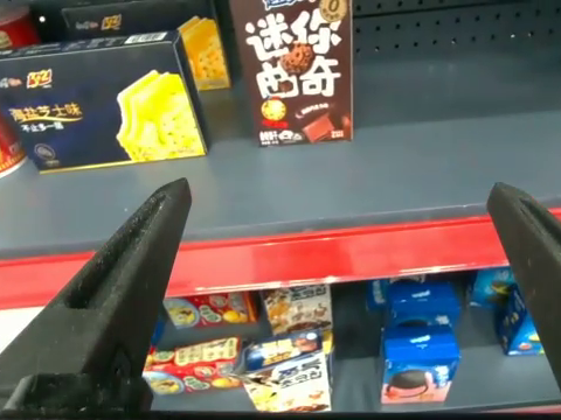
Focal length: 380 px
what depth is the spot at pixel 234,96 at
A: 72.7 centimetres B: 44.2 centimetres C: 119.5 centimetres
B
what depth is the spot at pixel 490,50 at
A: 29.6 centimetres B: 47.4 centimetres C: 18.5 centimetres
B
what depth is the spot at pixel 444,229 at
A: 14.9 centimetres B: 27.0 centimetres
B
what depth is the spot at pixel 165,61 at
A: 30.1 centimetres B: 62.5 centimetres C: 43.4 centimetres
A
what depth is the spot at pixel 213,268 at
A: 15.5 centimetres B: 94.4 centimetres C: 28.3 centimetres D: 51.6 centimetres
C
